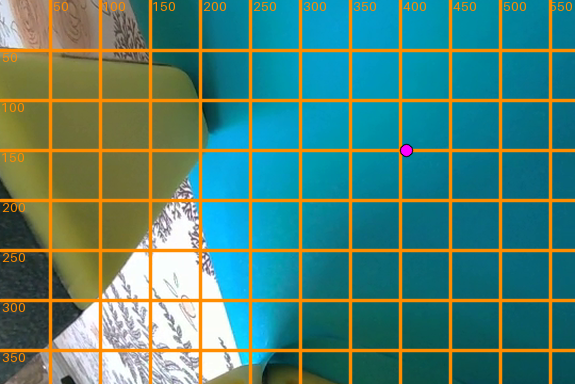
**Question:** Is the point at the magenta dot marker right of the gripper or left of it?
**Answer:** Right.

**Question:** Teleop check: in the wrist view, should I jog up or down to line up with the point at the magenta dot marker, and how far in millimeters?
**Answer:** 58mm up.

